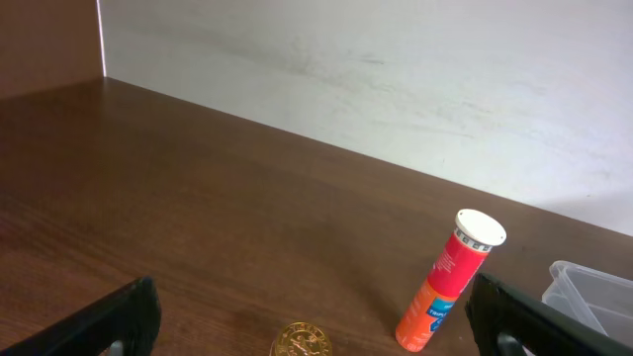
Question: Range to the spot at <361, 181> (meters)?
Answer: 0.531

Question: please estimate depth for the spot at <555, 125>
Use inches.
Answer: 21.0

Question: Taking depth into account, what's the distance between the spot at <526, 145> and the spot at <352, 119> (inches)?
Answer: 12.2

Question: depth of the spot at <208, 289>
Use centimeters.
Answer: 28.7

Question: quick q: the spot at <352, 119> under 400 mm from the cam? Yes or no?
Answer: No.

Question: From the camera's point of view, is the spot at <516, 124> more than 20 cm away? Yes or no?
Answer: Yes.

